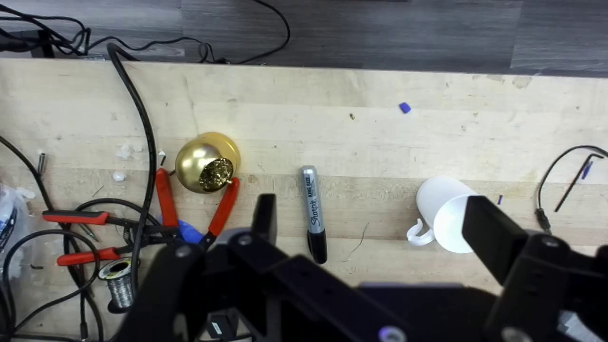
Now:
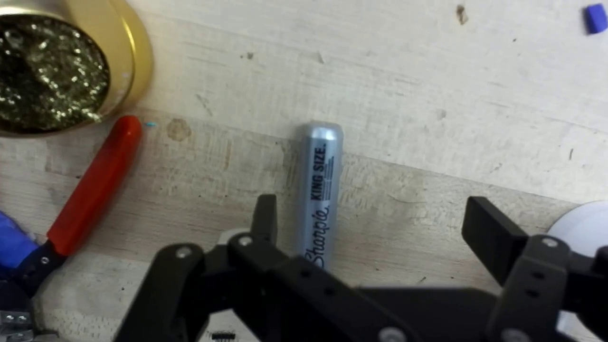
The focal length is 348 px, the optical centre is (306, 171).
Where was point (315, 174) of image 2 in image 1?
[308, 187]
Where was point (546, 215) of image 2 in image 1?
[413, 186]
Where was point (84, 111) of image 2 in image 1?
[227, 181]
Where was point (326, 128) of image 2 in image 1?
[308, 168]
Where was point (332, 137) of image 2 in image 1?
[311, 171]
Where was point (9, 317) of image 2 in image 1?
hidden
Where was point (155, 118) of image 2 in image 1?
[243, 176]
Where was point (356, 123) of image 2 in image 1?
[321, 163]
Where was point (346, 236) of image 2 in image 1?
[328, 210]
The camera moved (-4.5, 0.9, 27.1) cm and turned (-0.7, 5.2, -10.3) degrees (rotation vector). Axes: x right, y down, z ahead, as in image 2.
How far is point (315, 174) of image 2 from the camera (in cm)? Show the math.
Match in image 1: (308, 187)
Lens distortion: small
Corrected for the turn = (308, 187) rotated by (0.7, -5.2, 10.3) degrees = (274, 180)
Parallax in x = 274 - 315 = -41 px
Pixels from centre = 274 - 306 = -32 px
Depth = (focal length * move right - pixels from centre * move ahead) / parallax = (348 * (-4.5) - (-32) * 27.1) / (-41) = (-1566 - (-867.2)) / (-41) = -698.8 / (-41) = 17.0 cm
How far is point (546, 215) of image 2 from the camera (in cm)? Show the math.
Match in image 1: (413, 186)
Lens distortion: small
Corrected for the turn = (413, 186) rotated by (0.7, -5.2, 10.3) degrees = (375, 197)
Parallax in x = 375 - 546 = -171 px
Pixels from centre = 375 - 306 = 69 px
Depth = (focal length * move right - pixels from centre * move ahead) / parallax = (348 * (-4.5) - 69 * 27.1) / (-171) = (-1566 - 1869.9) / (-171) = -3435.9 / (-171) = 20.1 cm
